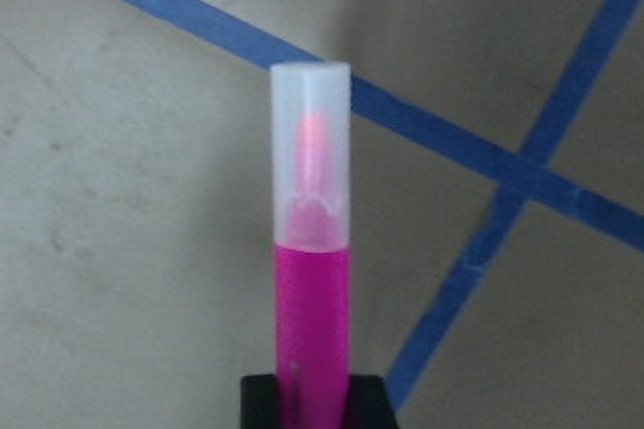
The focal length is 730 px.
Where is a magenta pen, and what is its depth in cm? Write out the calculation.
Position in the image: (311, 92)
Opposite edges: (276, 297), (348, 297)
Span in the image = 348 - 276 = 72 px
True span ~ 1.5 cm
Distance from the camera = focal length * true span / span in the image = 730 * 1.5 / 72 = 15.2 cm
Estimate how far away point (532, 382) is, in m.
0.24
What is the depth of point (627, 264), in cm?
23.4
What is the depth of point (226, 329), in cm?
24.2
